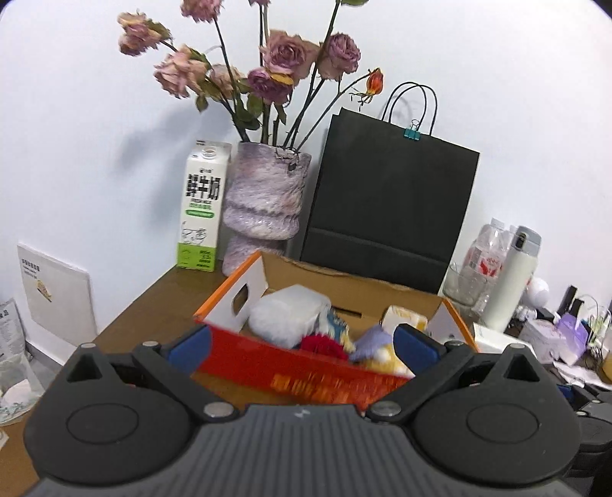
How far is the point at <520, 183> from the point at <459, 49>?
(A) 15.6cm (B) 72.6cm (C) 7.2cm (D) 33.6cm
(D) 33.6cm
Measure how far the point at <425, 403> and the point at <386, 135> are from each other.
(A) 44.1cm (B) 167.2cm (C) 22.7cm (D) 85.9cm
(A) 44.1cm
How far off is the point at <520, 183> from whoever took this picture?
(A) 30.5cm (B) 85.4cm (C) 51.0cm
(C) 51.0cm
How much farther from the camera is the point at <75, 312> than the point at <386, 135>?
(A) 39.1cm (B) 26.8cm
(B) 26.8cm
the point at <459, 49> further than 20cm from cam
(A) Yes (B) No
(A) Yes
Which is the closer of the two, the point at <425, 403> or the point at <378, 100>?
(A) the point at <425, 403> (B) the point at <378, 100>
(A) the point at <425, 403>
